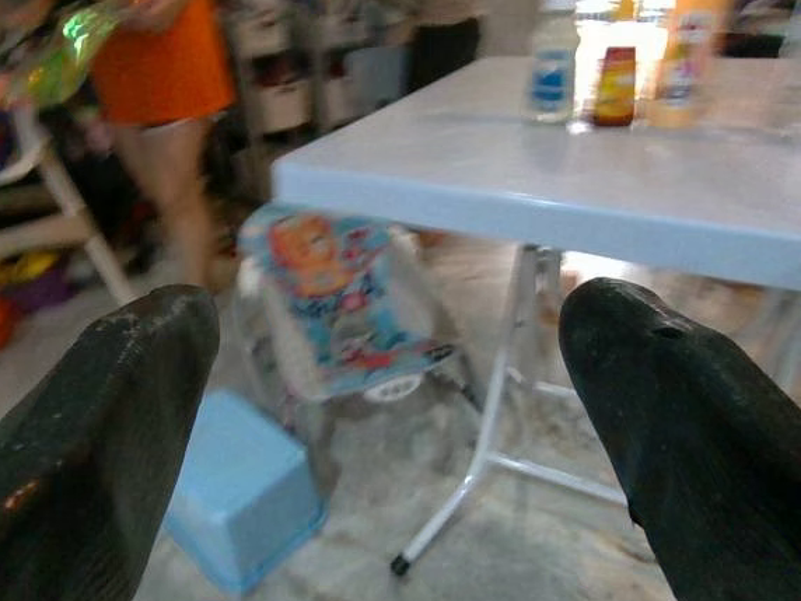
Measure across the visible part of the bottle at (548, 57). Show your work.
True size ≈ 4.5 cm
Endpoints: (532, 56), (574, 59)
Size in pixels = √((574 − 532)² + (59 − 56)²) = 42 px
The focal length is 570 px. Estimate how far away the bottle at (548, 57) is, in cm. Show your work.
Distance from the camera = focal length × true size / size in pixels = 570 × 4.5 / 42 = 61.1 cm
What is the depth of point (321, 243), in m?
1.365
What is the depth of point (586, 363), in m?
0.096
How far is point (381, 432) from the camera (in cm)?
119.4
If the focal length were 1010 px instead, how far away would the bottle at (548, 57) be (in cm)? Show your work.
Distance from the camera = focal length × true size / size in pixels = 1010 × 4.5 / 42 = 108.2 cm
